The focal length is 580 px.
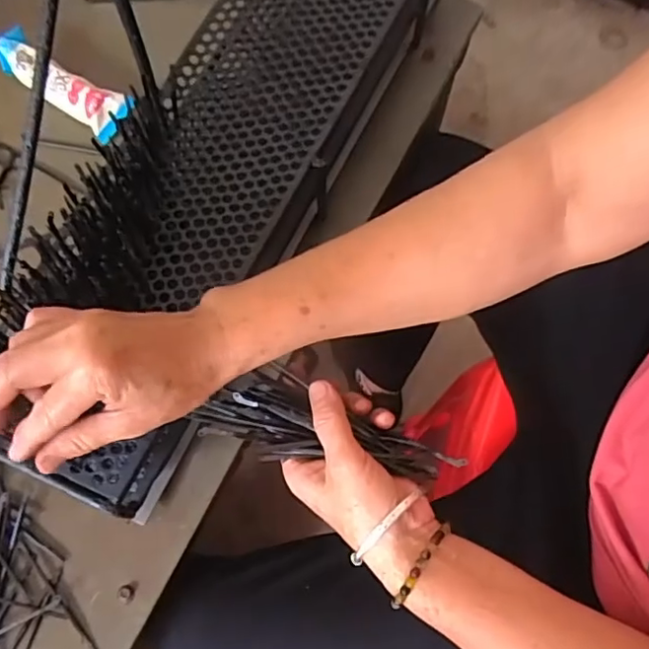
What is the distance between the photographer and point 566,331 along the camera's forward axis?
45.9cm

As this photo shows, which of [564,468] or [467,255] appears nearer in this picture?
[467,255]

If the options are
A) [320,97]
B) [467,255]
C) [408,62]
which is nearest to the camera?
[467,255]

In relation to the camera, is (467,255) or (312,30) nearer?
(467,255)

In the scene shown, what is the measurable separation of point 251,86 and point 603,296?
0.324 meters

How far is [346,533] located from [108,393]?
0.162 meters

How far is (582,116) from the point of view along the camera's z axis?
332 mm

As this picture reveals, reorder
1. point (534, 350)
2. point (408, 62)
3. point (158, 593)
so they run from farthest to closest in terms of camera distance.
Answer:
point (408, 62) > point (534, 350) > point (158, 593)

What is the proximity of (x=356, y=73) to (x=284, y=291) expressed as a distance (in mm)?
260

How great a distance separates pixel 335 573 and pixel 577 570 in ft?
0.591

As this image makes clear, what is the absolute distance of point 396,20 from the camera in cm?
55.8

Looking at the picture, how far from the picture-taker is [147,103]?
1.566 feet

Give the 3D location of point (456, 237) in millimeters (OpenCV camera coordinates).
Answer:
(71, -43, 341)

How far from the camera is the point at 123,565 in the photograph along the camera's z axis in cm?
42.5

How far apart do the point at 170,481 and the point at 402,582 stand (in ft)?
0.696

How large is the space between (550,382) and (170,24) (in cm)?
54.6

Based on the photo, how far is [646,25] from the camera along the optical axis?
1503mm

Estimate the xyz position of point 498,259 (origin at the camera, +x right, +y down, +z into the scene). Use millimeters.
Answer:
(97, -31, 350)

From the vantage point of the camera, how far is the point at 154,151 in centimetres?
48.3

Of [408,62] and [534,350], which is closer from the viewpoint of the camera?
[534,350]

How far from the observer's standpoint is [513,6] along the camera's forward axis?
153.3cm

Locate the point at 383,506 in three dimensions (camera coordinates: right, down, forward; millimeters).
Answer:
(34, 109, 332)

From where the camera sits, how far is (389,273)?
343 millimetres
